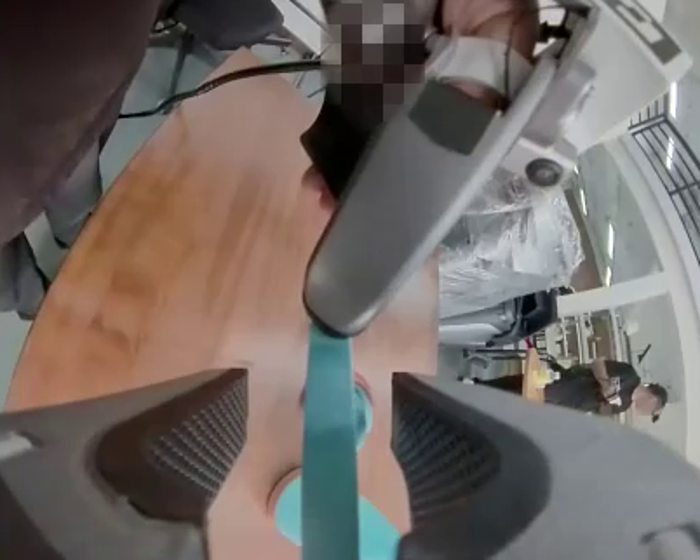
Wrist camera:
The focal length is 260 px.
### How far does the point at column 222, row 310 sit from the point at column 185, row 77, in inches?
49.1 in

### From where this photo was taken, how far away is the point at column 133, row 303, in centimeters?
18.4 cm

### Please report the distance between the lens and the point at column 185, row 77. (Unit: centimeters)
82.7 cm

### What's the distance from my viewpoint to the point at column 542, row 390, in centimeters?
155.6 cm

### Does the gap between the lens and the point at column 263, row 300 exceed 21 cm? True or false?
true

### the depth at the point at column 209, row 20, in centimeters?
55.7 cm

